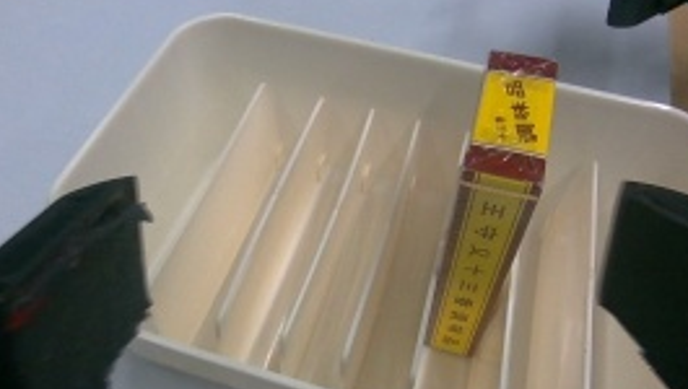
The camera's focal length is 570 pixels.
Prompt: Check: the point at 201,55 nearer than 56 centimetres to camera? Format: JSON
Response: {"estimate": true}

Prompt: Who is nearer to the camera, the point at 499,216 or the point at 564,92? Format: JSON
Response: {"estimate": "point at 499,216"}

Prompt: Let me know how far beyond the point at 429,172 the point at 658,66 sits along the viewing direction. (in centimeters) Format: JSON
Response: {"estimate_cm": 11.1}

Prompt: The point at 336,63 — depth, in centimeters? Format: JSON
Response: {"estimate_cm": 26.3}

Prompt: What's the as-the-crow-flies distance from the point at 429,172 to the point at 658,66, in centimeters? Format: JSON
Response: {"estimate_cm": 22.3}

